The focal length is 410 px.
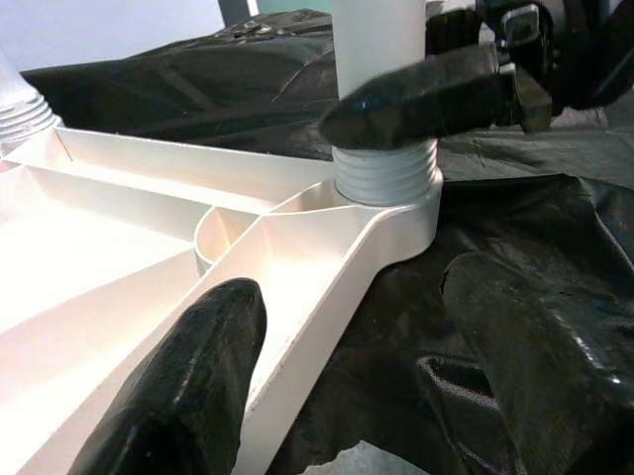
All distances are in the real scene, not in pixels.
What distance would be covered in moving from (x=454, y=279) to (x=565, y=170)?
179 millimetres

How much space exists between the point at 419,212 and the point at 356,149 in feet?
0.143

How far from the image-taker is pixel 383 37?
0.504ft

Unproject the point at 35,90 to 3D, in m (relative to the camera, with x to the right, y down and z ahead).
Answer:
(-0.219, -0.113, 0.310)

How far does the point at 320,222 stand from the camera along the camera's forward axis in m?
0.189

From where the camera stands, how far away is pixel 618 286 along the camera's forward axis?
168 millimetres

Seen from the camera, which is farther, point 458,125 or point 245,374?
point 458,125

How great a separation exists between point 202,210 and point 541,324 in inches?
7.14

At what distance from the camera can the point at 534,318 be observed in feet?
0.226

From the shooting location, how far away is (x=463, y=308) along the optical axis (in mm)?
95

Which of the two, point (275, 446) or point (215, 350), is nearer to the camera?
point (215, 350)

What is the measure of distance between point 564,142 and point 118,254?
282mm

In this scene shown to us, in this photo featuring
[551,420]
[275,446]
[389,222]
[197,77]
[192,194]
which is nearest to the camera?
[551,420]

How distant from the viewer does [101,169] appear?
297 millimetres

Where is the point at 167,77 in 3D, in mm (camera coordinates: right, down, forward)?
(-142, -150, 378)

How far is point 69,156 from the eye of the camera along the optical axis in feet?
1.008

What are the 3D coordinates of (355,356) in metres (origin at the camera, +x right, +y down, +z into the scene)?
(0.015, 0.049, 0.163)

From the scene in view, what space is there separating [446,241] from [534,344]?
14.8 cm

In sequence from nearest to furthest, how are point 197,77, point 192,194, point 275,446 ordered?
point 275,446
point 192,194
point 197,77

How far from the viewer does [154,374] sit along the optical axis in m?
0.062

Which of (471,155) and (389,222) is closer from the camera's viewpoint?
(389,222)

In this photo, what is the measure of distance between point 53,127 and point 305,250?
244 millimetres

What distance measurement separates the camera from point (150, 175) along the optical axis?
27.9cm
